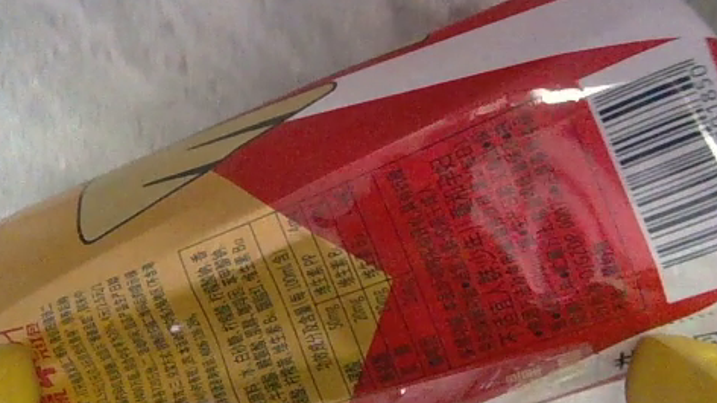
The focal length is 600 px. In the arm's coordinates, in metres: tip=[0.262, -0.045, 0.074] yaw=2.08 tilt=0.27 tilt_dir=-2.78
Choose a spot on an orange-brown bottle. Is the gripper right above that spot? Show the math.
Orange-brown bottle: at (403, 242)
Going straight down, the gripper lands at: (327, 374)
Offset right in the image ≈ 0.010 m
Offset up in the image ≈ 0.023 m
Image right, in the arm's axes = (cos(yaw), sin(yaw)) = (cos(2.08), sin(2.08)) = (-0.487, 0.873)
Image up, in the arm's axes = (-sin(yaw), cos(yaw)) = (-0.873, -0.487)
Move = offset right · image right + offset up · image up = 0.010 · (-0.487, 0.873) + 0.023 · (-0.873, -0.487) = (-0.025, -0.002) m
Target = tip + move = (0.262, -0.045) + (-0.025, -0.002) = (0.237, -0.047) m
Distance to move = √((-0.025)² + (-0.002)²) = 0.025 m
Lined up (within 0.02 m)? 0.025 ≥ 0.02, so no
